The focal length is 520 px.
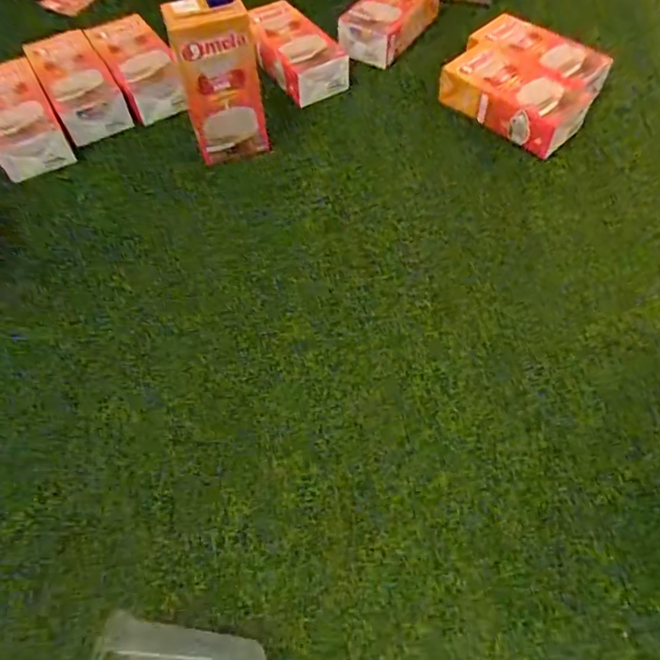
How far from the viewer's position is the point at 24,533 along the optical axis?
19.27 inches

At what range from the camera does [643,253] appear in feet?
2.17

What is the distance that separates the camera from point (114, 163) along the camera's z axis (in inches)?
29.31

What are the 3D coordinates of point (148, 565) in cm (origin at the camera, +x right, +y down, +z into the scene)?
(-16.5, 21.4, 47.7)

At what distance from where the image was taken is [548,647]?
44.6cm

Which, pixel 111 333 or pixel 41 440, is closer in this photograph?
pixel 41 440

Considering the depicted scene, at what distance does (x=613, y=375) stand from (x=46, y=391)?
616 millimetres

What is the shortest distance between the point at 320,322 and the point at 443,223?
22.3 cm

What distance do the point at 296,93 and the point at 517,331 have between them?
18.73 inches

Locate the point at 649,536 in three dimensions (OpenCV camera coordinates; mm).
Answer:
(296, 192, 487)

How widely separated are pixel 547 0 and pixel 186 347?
0.95m

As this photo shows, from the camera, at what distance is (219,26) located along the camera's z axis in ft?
1.93

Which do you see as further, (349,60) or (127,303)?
(349,60)

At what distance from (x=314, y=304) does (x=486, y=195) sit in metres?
0.29

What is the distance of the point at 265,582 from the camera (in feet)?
1.53

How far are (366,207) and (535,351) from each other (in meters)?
0.28

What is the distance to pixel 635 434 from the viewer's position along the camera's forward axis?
1.777ft

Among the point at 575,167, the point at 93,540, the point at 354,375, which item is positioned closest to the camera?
the point at 93,540

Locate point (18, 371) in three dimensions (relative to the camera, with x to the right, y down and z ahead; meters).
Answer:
(-0.340, 0.045, 0.574)

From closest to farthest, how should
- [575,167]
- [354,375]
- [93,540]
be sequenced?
1. [93,540]
2. [354,375]
3. [575,167]

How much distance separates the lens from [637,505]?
0.50 meters

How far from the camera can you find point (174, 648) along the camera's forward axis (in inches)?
16.12

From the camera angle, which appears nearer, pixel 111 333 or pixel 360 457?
pixel 360 457
